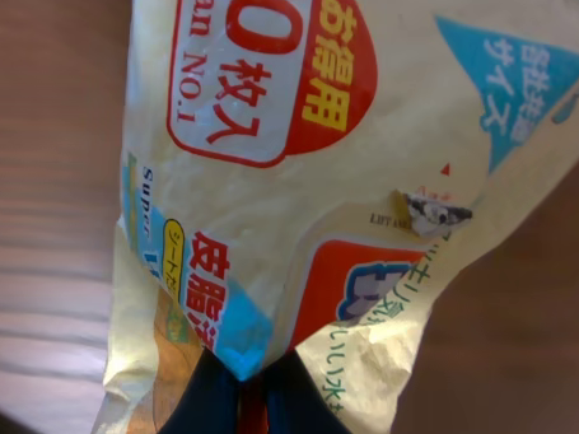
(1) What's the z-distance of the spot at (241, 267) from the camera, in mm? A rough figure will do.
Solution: roughly 69 millimeters
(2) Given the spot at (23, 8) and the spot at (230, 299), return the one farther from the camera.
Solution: the spot at (23, 8)
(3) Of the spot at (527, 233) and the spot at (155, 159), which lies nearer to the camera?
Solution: the spot at (155, 159)
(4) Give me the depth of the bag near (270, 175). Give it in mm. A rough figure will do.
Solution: roughly 69 millimeters
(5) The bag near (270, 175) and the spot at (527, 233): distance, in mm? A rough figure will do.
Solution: roughly 205 millimeters
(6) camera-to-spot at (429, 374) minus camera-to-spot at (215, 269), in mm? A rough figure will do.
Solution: roughly 162 millimeters
